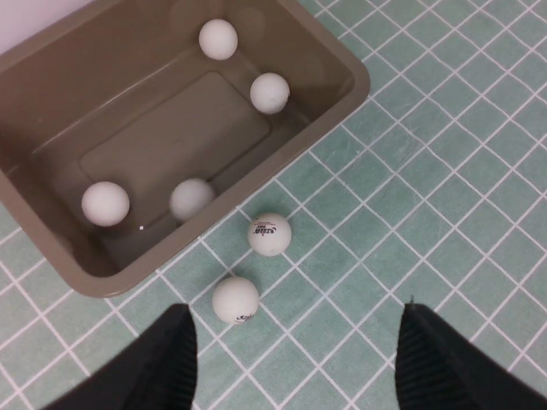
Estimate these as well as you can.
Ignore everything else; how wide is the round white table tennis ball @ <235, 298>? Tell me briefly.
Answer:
To grasp the round white table tennis ball @ <235, 298>, the gripper must open about 1.5 inches.
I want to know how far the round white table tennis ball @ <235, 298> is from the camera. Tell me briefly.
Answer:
From the lens, the round white table tennis ball @ <235, 298> is about 16.8 inches away.
